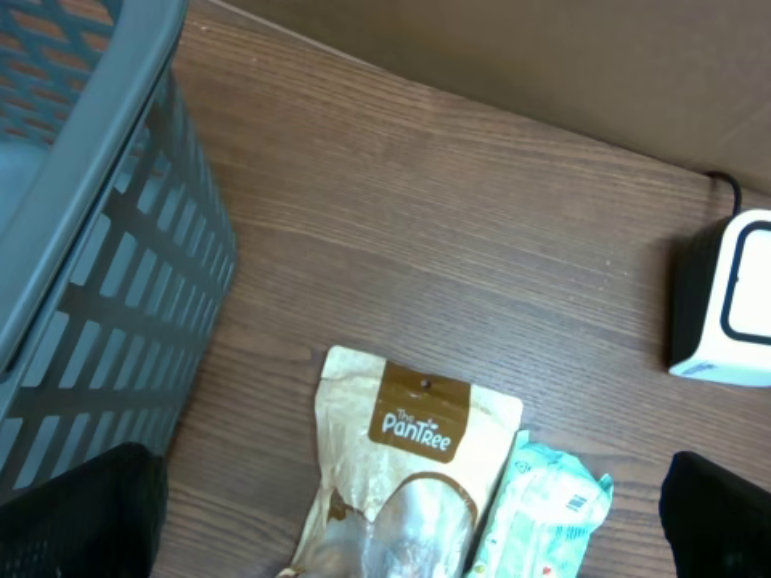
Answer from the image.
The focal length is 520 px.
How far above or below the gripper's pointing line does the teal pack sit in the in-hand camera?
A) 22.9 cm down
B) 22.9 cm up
A)

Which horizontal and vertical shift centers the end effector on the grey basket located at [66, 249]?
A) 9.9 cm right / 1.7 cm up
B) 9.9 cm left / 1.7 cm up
B)

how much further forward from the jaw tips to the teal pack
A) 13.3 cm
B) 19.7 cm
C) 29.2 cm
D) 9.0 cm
B)

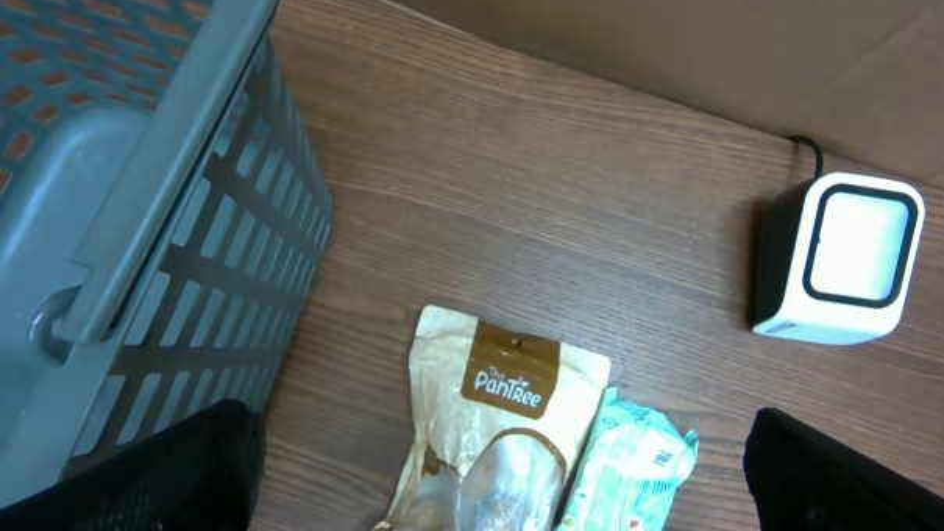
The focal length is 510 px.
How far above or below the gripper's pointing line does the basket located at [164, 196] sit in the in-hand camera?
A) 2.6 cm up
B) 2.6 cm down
A)

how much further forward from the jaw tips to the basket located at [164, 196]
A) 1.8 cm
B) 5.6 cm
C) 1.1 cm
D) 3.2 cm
B)

